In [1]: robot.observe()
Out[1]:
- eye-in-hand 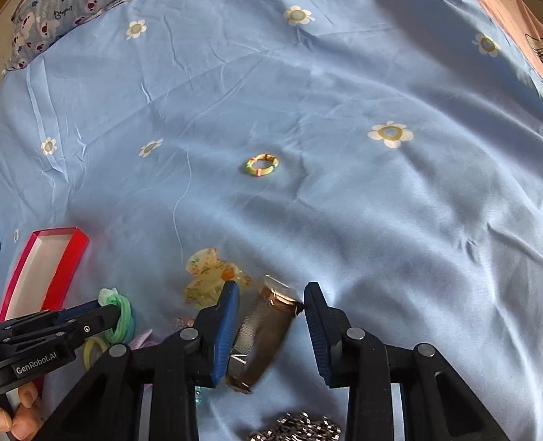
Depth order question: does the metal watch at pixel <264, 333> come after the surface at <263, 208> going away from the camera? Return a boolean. false
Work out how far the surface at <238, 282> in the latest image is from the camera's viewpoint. 141 mm
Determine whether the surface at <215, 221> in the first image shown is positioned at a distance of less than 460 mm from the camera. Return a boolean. true
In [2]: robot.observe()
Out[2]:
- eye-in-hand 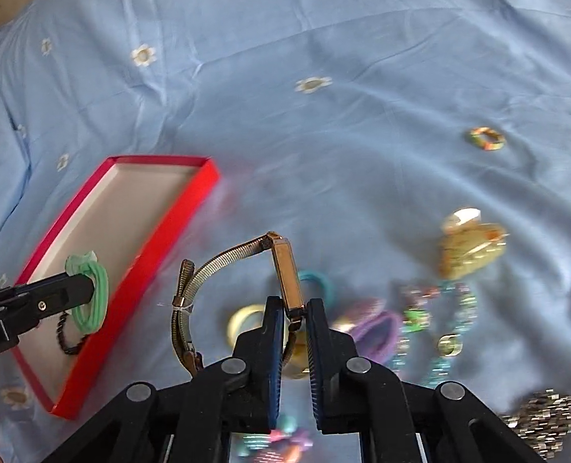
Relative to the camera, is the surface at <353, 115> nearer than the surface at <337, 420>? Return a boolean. false
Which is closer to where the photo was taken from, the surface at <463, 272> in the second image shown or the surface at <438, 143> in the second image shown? the surface at <463, 272> in the second image shown
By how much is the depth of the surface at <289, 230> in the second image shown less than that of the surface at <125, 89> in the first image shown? 134 mm
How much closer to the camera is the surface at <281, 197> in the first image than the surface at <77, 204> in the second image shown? 171 mm
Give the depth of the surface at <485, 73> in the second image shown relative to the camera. 268 mm
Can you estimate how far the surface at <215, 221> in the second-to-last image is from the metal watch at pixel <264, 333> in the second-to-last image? 103 mm
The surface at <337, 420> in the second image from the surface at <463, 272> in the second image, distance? 131 mm
